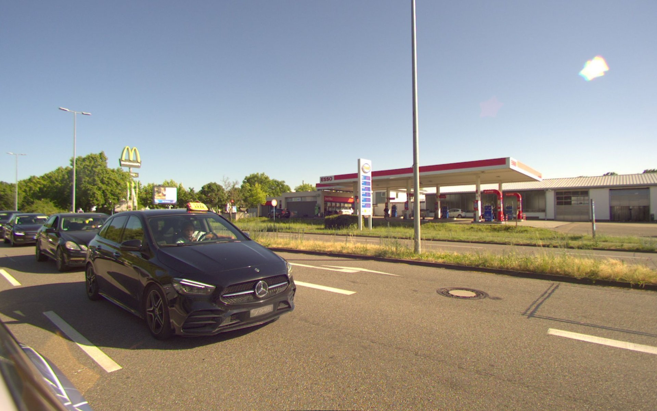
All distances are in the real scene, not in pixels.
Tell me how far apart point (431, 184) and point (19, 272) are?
4539 centimetres

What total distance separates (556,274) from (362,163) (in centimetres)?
2486

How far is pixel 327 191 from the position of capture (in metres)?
57.2

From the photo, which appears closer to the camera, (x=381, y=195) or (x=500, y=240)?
(x=500, y=240)

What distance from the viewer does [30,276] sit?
811 centimetres

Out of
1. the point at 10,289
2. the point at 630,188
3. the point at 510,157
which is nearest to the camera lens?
the point at 10,289

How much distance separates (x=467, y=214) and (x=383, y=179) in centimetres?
2368

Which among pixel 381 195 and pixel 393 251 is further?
pixel 381 195

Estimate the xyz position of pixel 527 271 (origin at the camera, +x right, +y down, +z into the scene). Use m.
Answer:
(4.45, 1.43, 7.46)

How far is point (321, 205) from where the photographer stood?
54.7 metres

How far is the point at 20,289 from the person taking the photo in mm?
6754

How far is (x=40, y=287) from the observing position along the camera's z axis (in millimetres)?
6966

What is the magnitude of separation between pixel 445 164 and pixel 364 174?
920 centimetres

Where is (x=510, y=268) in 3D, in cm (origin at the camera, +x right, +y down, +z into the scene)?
(427, 141, 779)

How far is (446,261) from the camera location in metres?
8.82

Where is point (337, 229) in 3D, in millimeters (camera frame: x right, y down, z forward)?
(1346, 2316, 32342)

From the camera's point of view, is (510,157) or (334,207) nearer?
(510,157)

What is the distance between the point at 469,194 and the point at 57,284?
5670cm

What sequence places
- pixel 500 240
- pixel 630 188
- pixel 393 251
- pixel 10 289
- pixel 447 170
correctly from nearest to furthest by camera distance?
pixel 10 289 < pixel 393 251 < pixel 500 240 < pixel 447 170 < pixel 630 188

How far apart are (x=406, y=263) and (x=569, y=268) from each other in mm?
3593

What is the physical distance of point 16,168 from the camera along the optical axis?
166ft

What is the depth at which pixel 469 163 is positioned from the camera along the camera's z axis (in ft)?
108

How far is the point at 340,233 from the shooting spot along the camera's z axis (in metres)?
27.8
